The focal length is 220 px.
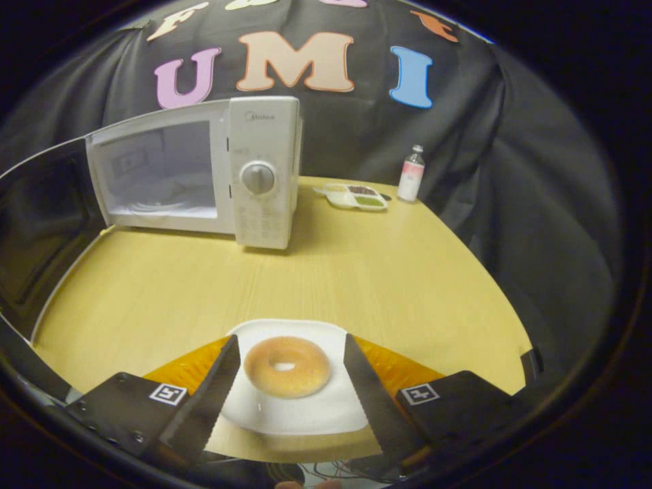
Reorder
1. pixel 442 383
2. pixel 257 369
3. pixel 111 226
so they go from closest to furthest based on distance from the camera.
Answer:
pixel 442 383, pixel 257 369, pixel 111 226

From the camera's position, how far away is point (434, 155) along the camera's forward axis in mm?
668

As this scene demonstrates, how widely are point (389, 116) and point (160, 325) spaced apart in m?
0.809

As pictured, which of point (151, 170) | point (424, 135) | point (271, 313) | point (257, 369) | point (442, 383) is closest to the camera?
point (442, 383)

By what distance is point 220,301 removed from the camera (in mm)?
234

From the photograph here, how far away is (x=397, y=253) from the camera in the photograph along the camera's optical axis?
377 mm

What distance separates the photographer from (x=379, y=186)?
0.708m

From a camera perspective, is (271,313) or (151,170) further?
(151,170)

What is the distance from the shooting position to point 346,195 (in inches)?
21.42

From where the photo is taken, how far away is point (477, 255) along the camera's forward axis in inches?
32.28

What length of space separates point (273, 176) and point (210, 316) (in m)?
0.204

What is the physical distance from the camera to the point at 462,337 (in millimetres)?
230

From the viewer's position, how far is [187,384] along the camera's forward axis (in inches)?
2.61

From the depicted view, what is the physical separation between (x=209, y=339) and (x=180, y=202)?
285mm

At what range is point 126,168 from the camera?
0.248 metres

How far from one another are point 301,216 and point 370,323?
0.939 ft

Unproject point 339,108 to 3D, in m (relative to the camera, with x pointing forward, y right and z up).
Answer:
(0.553, 0.060, 0.475)

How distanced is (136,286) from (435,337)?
413mm

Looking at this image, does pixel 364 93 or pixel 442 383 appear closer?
pixel 442 383

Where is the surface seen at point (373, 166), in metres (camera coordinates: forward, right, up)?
(0.685, 0.169, 0.299)

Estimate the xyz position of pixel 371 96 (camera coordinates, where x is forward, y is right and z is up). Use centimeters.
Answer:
(52.8, 16.3, 52.5)

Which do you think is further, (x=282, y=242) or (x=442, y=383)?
(x=282, y=242)

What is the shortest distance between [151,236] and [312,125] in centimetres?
56.4
